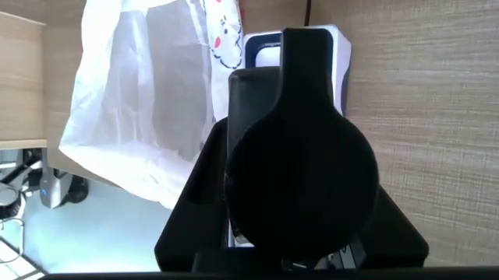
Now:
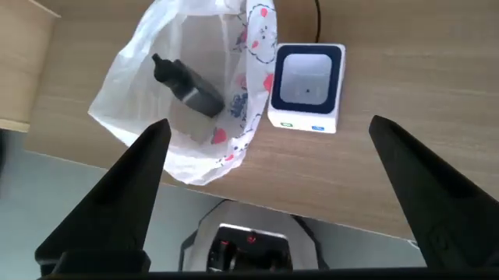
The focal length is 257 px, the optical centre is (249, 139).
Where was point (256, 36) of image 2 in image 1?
[217, 30]
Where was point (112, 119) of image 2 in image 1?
[87, 148]
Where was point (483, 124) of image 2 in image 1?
out of view
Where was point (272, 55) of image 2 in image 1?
[238, 57]
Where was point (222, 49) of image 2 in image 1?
[197, 41]
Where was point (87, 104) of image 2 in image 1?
hidden
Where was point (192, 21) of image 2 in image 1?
[155, 12]
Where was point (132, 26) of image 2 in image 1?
hidden
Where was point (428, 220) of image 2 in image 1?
on the gripper
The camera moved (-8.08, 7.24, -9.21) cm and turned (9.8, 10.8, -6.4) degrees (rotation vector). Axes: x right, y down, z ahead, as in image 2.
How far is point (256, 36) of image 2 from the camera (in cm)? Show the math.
Same point in image 1: (217, 30)
Lens distortion: small
Without the rotation = (217, 30) rotated by (-9.8, -10.8, 6.4) degrees = (179, 70)
Parallax in x = 179 − 256 = -77 px
Pixels from centre = 179 − 249 = -70 px
Depth = (focal length × move right − pixels from centre × move ahead) / parallax = (257 × (-8.08) − (-70) × (-9.21)) / (-77) = (-2076.56 − 644.7) / (-77) = -2721.26 / (-77) = 35.3 cm
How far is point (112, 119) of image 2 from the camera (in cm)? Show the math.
Same point in image 1: (87, 148)
Lens distortion: small
Without the rotation = (87, 148) rotated by (-9.8, -10.8, 6.4) degrees = (3, 173)
Parallax in x = 3 − 112 = -109 px
Pixels from centre = 3 − 249 = -246 px
Depth = (focal length × move right − pixels from centre × move ahead) / parallax = (257 × (-8.08) − (-246) × (-9.21)) / (-109) = (-2076.56 − 2265.66) / (-109) = -4342.22 / (-109) = 39.8 cm
